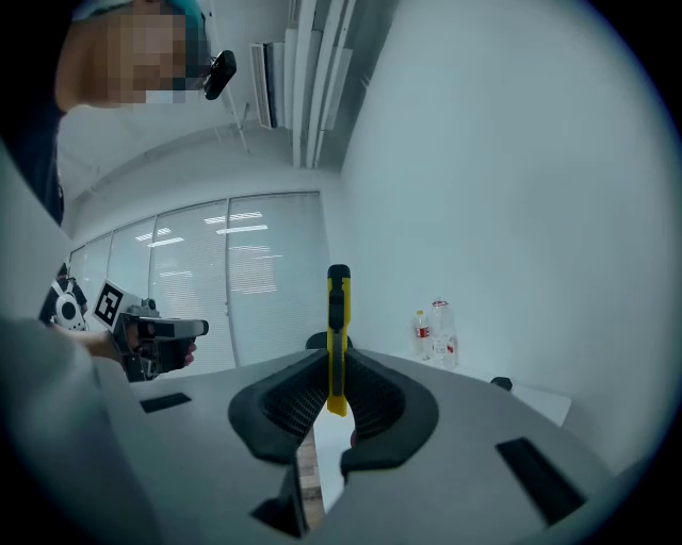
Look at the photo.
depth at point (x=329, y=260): 1.80 metres
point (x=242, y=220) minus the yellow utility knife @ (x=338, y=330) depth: 1.58 metres
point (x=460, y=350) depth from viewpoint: 0.54 metres
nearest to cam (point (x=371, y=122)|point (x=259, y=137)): Point (x=371, y=122)
